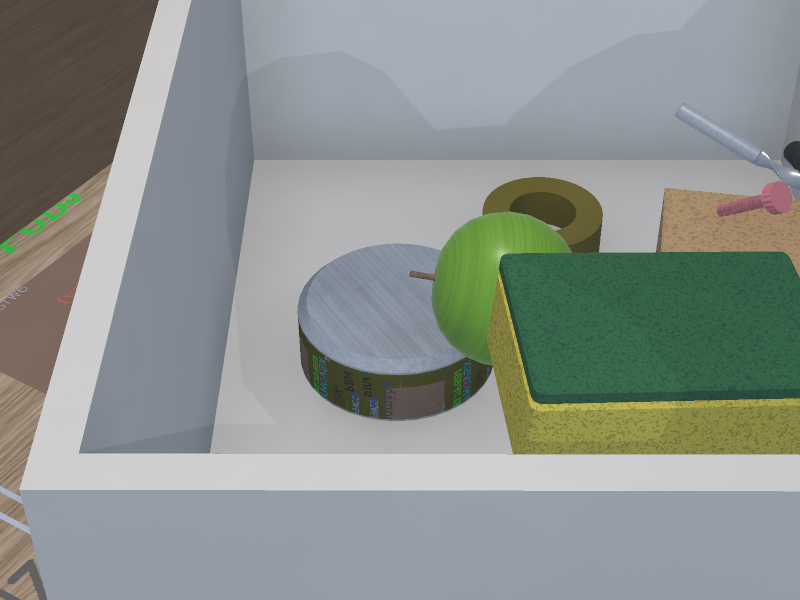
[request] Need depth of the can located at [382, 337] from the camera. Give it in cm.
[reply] 59.0 cm.
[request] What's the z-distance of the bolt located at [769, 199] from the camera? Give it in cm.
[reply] 52.4 cm.
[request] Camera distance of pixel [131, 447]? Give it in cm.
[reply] 42.4 cm.
